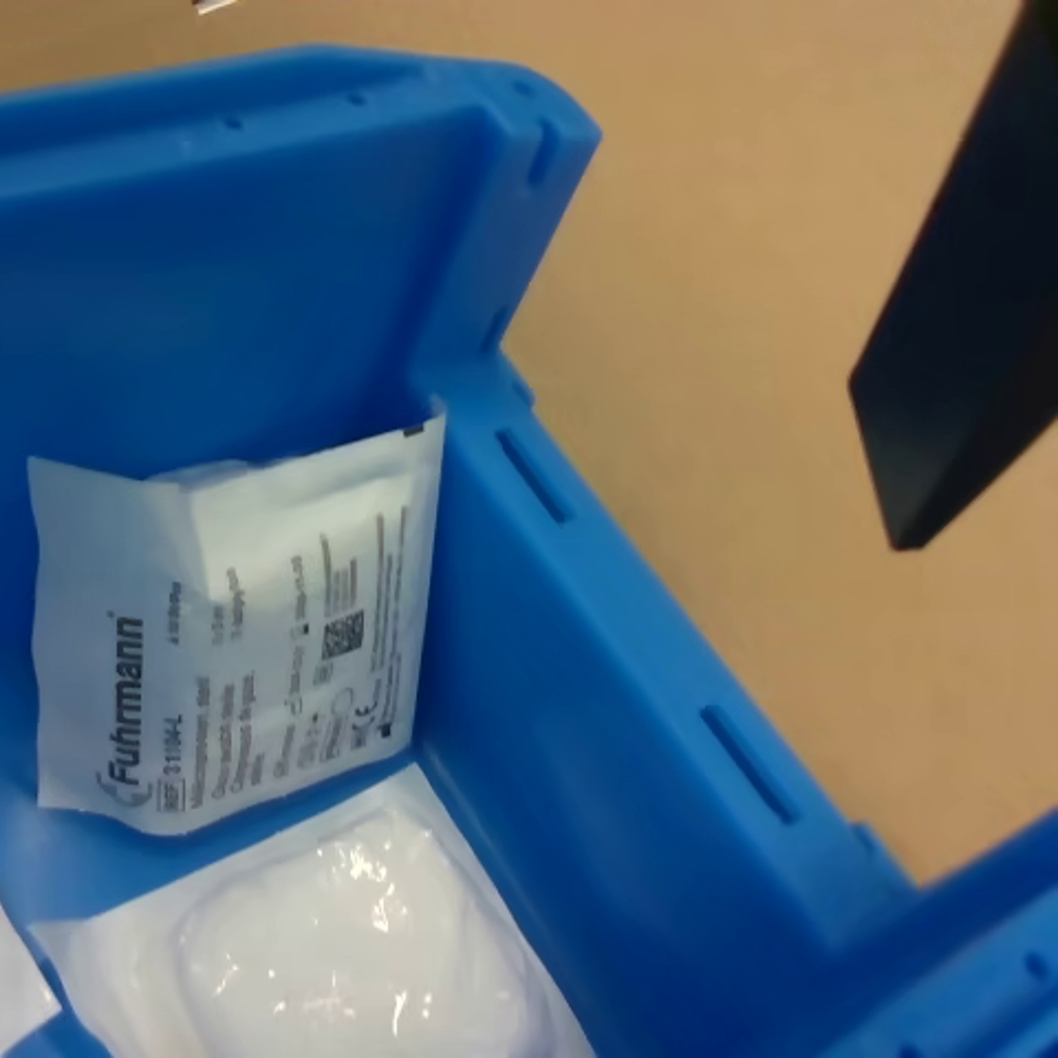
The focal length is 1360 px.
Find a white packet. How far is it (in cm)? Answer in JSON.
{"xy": [232, 611], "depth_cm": 21.2}
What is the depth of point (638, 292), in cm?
32.9
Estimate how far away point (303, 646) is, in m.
0.23
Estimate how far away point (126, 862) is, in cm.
23.6
